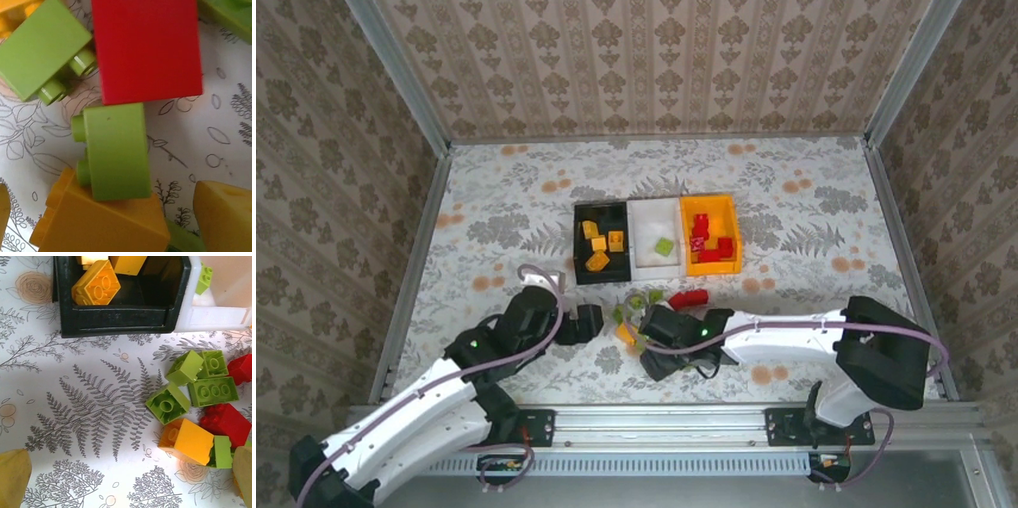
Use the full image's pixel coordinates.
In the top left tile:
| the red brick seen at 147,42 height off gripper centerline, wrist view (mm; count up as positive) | 55 |
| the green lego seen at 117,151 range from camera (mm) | 80 |
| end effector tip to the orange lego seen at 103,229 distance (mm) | 14 |
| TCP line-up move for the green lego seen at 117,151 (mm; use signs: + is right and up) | 5, 23 |
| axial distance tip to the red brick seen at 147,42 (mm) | 7 |
